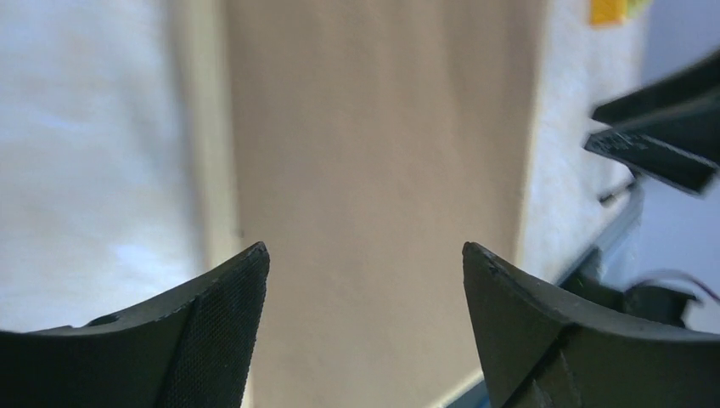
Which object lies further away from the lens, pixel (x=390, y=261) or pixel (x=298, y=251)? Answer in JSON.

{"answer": "pixel (x=390, y=261)"}

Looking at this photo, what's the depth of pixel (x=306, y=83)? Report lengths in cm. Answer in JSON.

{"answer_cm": 22.1}

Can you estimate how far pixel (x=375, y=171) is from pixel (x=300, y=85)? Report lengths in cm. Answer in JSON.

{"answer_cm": 8.3}

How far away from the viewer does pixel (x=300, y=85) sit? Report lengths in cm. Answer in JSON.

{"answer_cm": 21.8}

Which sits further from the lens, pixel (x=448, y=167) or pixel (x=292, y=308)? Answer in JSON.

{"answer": "pixel (x=448, y=167)"}

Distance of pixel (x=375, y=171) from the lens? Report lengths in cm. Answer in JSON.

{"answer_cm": 26.9}

